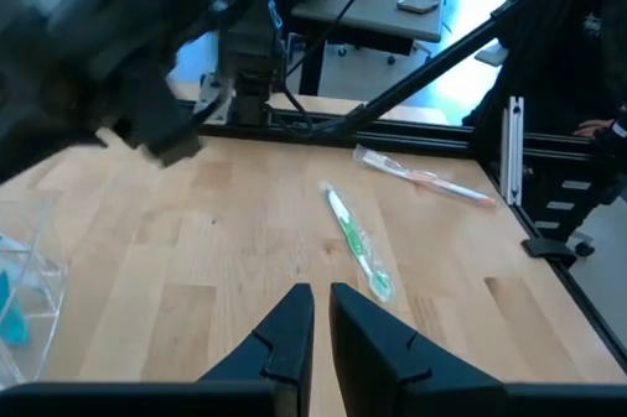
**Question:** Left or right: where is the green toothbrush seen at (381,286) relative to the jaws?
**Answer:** Right.

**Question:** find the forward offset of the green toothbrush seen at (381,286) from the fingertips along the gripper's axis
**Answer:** 10.2 in.

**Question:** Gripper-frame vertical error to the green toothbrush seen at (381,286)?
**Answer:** 5.4 in down.

